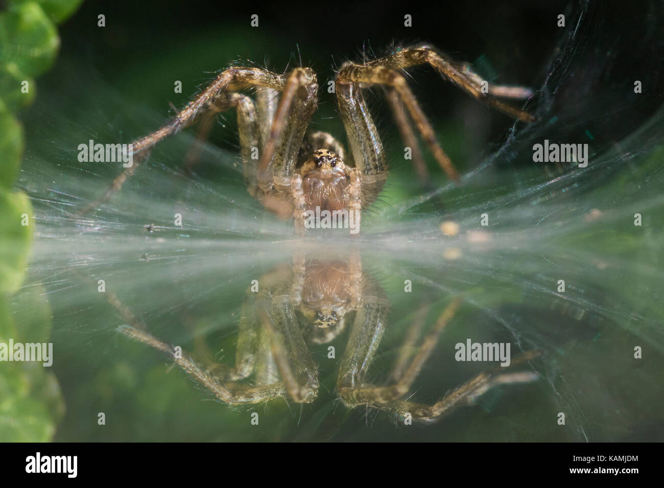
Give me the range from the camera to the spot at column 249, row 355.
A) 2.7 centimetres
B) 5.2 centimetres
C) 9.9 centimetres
A
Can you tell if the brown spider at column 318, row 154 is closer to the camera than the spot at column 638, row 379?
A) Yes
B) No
B
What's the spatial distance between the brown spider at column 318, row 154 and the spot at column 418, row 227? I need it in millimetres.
11 millimetres
